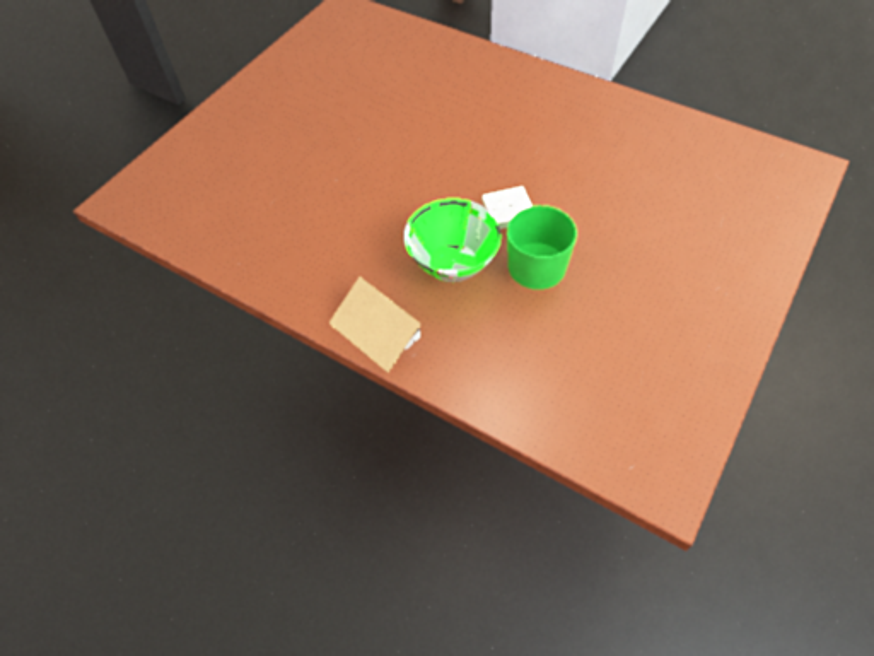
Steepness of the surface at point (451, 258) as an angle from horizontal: 0 deg
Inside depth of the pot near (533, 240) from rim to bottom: 8 cm
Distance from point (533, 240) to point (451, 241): 14 cm
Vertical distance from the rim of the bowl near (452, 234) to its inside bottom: 7 cm
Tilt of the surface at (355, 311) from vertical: 57 deg
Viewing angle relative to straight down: 33 deg
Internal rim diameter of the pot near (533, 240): 10 cm
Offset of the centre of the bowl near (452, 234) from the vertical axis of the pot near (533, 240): 14 cm
